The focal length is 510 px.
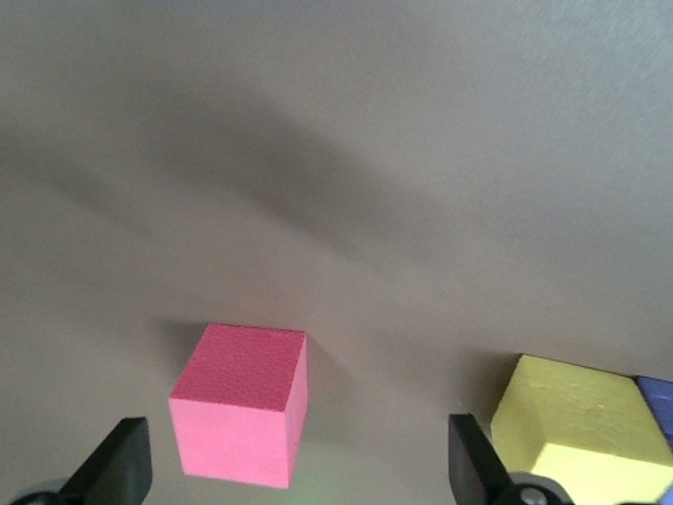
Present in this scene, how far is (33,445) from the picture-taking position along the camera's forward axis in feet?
1.25

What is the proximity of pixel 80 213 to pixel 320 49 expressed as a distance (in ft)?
0.52

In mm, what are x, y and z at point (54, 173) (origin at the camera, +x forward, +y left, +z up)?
(261, 147, 41)

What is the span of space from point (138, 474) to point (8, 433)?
31.3 centimetres

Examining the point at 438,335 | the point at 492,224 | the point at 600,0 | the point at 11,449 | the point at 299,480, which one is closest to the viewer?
the point at 600,0

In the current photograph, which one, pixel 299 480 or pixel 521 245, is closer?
pixel 521 245

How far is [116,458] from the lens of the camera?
126 millimetres

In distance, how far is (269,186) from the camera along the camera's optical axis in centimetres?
24.8

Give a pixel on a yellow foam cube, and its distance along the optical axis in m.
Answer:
[580,436], 0.232 m

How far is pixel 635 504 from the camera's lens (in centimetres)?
10.2

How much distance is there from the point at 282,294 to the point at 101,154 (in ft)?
0.39

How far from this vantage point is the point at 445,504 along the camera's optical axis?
0.35m

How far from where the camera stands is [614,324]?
0.26 meters

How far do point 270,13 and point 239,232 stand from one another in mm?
107

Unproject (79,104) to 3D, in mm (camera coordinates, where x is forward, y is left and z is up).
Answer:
(240, 124, 71)

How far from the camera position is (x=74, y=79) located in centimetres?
23.4

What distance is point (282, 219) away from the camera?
0.26 metres

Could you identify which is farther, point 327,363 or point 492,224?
point 327,363
